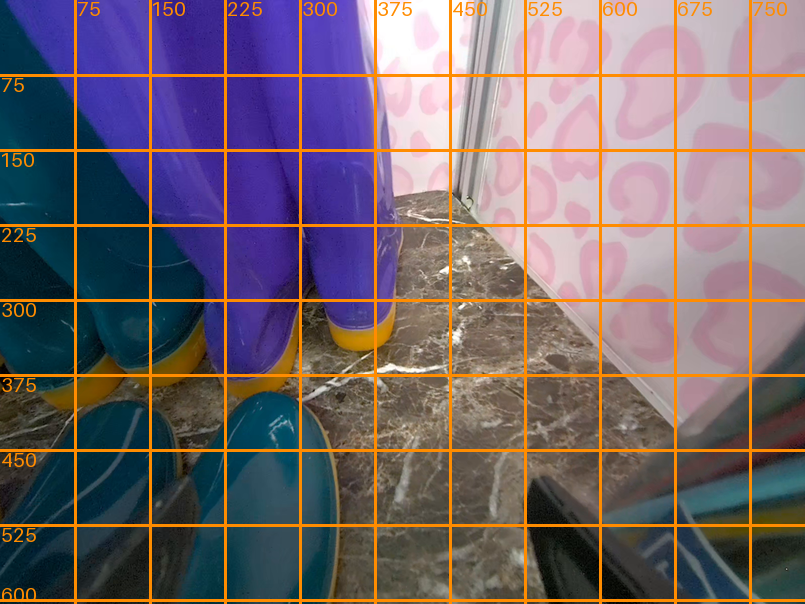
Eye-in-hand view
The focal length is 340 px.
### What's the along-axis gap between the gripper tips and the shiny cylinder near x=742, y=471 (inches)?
0.5 inches.

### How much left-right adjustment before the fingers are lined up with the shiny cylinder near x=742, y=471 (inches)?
Right 4.7 inches.

